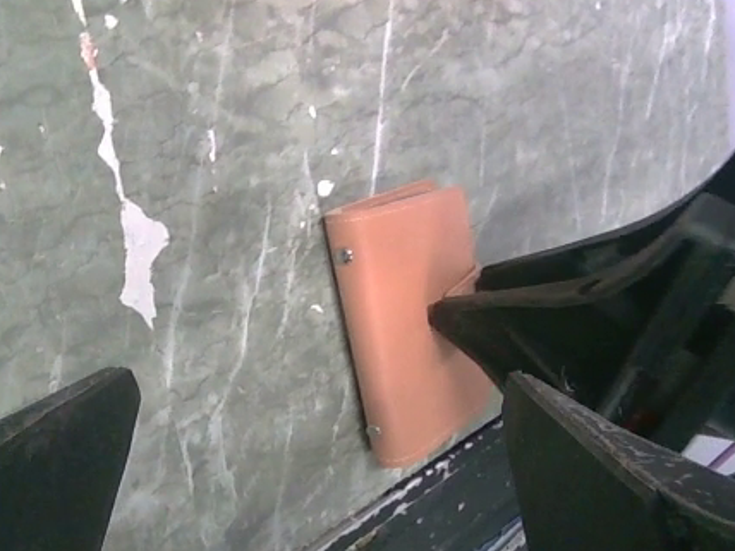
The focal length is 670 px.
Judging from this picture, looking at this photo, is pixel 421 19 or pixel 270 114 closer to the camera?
pixel 270 114

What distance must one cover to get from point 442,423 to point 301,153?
12.7 cm

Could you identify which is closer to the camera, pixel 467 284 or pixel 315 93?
pixel 315 93

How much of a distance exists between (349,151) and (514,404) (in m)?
0.159

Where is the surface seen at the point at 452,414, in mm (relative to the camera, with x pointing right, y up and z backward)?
(37, -61, -292)

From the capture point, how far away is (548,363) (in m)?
0.240

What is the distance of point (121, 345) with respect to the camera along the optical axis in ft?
0.662

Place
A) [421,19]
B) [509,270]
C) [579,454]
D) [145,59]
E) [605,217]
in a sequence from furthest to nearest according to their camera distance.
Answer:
[605,217] > [421,19] > [509,270] > [145,59] > [579,454]

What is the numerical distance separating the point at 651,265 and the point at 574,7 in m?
0.263

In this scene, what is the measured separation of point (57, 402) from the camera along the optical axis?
0.373ft

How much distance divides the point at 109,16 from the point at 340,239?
10.6 centimetres

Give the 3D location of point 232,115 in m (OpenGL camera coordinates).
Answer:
(-0.046, 0.054, -0.231)

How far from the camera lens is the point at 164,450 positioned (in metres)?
0.212

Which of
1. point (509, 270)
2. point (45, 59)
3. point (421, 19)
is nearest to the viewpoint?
point (45, 59)

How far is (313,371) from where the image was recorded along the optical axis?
10.19 inches

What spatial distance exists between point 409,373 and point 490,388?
0.062 metres

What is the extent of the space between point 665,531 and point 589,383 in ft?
0.514

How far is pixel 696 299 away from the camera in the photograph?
187 mm

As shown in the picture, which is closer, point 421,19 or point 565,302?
point 565,302

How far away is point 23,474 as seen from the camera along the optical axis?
3.73 inches

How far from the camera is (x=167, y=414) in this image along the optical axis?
0.699ft

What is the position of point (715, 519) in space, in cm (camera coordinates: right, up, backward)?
(3.8, -2.7, -7.3)

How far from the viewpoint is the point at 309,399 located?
258mm
